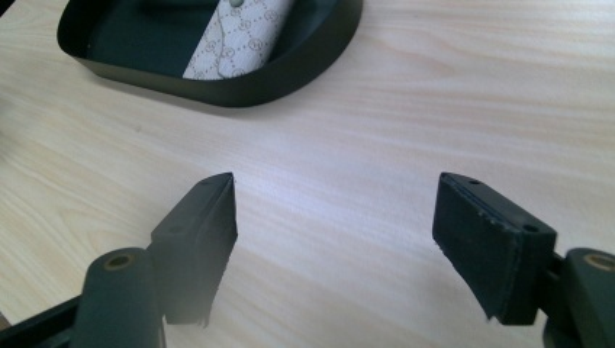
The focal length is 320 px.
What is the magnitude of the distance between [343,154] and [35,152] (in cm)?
27.7

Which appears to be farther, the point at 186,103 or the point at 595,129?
the point at 186,103

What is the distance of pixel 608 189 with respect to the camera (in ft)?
0.422

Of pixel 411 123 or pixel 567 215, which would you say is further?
pixel 411 123

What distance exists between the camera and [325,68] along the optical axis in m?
0.201

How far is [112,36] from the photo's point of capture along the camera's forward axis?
310mm

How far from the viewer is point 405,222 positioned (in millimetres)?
150

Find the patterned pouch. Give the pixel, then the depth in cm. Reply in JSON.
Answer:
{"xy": [240, 39], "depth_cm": 20.3}

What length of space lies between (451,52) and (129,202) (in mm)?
223

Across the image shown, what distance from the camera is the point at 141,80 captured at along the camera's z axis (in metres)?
0.239

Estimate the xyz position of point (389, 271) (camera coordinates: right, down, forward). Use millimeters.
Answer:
(38, 45, 144)

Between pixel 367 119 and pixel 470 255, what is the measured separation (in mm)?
109

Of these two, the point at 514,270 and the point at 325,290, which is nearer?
the point at 514,270

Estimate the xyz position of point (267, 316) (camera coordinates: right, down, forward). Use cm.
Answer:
(-1.9, 7.0, 15.3)

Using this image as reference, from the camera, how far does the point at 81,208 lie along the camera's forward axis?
22.6 centimetres

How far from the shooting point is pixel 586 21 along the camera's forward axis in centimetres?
15.8

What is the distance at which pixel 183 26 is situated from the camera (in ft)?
0.897

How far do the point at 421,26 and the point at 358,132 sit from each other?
7.9cm
